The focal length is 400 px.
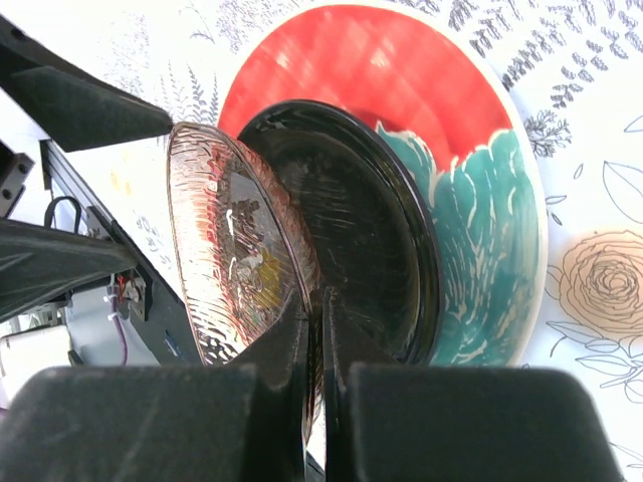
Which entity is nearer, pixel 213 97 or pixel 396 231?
pixel 396 231

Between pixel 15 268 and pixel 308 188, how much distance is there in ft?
0.420

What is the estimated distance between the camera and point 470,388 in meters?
0.033

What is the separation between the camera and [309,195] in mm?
185

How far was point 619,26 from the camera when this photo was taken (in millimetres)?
129

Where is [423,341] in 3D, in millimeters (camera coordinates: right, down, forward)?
(40, 38, 155)

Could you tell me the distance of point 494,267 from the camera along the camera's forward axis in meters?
0.154

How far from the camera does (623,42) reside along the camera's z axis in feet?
0.423

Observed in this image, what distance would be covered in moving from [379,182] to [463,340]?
0.078 meters

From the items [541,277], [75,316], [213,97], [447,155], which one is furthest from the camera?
[75,316]

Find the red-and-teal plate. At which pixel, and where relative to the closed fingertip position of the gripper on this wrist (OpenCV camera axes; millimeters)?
(382, 70), offset (28, -96, 23)

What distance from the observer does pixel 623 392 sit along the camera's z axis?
15.0 cm

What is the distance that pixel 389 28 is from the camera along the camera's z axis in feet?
0.521

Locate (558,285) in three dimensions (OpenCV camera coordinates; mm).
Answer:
(95, 16, 158)

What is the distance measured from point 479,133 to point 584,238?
56 millimetres

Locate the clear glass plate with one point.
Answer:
(236, 252)

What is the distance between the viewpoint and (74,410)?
3.2 cm

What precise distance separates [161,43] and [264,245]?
0.877ft

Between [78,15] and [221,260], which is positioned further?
[78,15]
